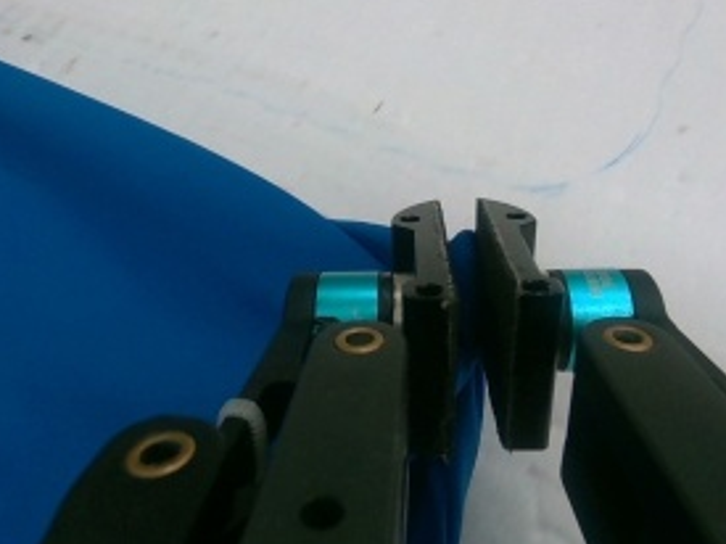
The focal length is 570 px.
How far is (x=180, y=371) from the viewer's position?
140 millimetres

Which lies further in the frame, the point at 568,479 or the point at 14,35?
the point at 14,35

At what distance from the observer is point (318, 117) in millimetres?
178

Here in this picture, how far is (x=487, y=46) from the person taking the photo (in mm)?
178

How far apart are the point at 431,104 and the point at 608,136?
0.05 m

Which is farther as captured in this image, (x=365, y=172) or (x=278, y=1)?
(x=278, y=1)

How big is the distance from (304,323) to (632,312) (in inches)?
1.97

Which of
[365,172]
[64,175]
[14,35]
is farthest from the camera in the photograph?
[14,35]

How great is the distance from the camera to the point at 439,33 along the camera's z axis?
0.606ft

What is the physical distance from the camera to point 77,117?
0.20 m

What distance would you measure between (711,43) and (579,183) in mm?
65

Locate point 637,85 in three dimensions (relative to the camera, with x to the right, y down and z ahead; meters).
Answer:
(0.080, -0.054, 0.160)

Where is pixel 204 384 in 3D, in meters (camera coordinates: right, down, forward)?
(-0.036, 0.026, 0.136)

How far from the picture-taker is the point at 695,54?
0.528ft

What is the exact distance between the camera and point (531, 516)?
116 mm

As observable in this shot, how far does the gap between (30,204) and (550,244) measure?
16.0 centimetres

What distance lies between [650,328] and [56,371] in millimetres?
141

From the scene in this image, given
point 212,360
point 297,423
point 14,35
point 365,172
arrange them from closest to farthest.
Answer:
point 297,423
point 212,360
point 365,172
point 14,35

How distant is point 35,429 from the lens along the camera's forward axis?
142 millimetres

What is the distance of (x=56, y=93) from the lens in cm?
20.7

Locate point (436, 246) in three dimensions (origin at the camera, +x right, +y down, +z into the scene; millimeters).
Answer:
(13, -4, 97)
